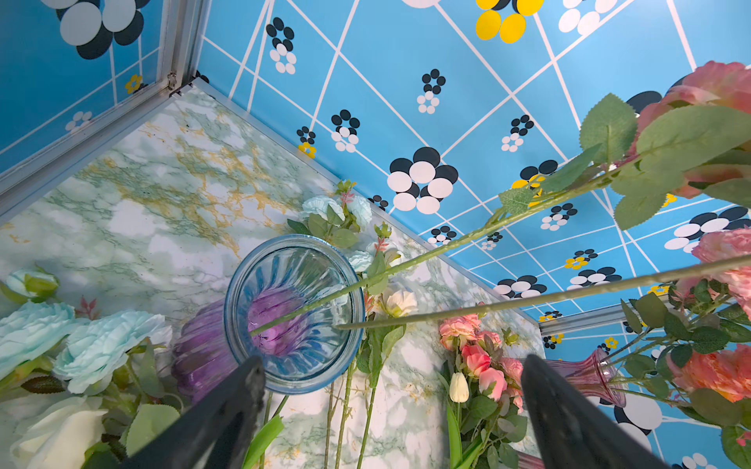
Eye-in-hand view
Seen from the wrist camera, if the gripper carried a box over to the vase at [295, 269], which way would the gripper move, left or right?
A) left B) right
A)
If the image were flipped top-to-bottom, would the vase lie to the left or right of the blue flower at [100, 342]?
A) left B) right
B)
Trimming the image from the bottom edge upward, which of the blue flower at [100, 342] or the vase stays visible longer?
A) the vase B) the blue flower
A)
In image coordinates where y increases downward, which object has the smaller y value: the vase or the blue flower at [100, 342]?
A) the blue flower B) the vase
B)
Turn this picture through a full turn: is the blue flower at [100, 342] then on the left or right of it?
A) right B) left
B)
